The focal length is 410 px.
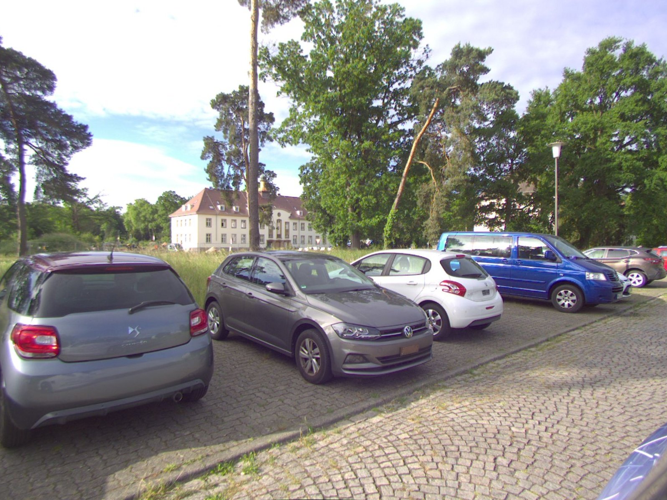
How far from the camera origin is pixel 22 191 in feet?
123

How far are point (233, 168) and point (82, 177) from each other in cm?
1796

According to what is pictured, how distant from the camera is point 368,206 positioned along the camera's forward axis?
4876cm

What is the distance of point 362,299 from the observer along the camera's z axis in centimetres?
510

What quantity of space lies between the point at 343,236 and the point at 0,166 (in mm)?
46294

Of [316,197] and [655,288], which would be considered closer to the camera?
[655,288]

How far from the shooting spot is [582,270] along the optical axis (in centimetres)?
1021

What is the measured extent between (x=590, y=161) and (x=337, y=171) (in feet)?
102

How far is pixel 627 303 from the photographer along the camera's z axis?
38.1ft

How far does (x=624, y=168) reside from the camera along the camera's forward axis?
157 feet

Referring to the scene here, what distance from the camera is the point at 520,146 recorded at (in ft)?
159

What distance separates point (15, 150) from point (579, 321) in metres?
43.3

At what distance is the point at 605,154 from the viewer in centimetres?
4976

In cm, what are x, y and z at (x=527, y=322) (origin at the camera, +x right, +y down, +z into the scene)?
(399, 144, 873)

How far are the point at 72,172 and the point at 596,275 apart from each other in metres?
45.3

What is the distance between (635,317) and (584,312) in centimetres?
96

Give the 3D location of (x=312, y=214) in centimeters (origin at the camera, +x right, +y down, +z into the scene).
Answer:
(-384, -621, 7565)

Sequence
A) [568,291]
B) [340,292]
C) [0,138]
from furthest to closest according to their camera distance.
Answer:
[0,138] → [568,291] → [340,292]

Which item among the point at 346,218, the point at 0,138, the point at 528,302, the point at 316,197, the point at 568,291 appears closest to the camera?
the point at 568,291

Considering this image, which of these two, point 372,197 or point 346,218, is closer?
point 372,197

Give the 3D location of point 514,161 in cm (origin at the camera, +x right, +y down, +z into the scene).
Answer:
(2081, -978, 4858)

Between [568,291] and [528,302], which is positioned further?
[528,302]

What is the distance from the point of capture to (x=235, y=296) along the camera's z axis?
20.3 ft
